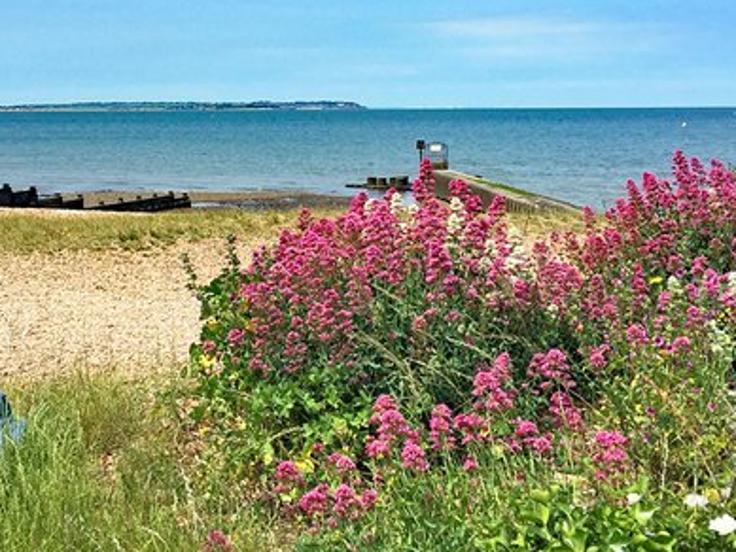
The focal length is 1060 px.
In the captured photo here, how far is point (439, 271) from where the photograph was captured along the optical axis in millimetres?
4814

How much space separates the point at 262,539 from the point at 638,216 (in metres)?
3.44

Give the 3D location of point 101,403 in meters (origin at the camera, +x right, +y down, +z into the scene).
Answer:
(-1.46, 0.70, 5.73)

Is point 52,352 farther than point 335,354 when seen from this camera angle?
Yes

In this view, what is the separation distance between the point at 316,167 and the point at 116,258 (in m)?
44.4

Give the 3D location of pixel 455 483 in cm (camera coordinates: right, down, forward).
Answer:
(28, 67, 348)

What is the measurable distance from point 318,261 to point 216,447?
3.32ft

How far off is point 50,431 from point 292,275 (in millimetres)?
1370

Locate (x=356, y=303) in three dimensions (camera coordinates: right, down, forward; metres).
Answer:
(-0.05, 0.12, 4.83)

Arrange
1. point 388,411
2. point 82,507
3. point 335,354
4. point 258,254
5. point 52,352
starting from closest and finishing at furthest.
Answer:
point 388,411
point 82,507
point 335,354
point 258,254
point 52,352

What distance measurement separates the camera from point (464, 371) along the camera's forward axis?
183 inches

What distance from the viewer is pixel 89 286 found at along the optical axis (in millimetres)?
11102

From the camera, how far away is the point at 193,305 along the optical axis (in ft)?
33.9

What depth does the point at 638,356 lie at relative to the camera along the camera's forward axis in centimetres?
440

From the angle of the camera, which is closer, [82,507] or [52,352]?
[82,507]

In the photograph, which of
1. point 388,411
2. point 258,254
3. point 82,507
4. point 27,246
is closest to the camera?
point 388,411

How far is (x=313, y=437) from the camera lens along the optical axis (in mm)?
4596

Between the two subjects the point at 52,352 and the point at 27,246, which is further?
the point at 27,246

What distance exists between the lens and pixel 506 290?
4.91m

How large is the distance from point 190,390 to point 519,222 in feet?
30.7

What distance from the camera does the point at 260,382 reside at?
492 centimetres

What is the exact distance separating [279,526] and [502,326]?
4.50 feet

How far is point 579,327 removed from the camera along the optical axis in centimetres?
496
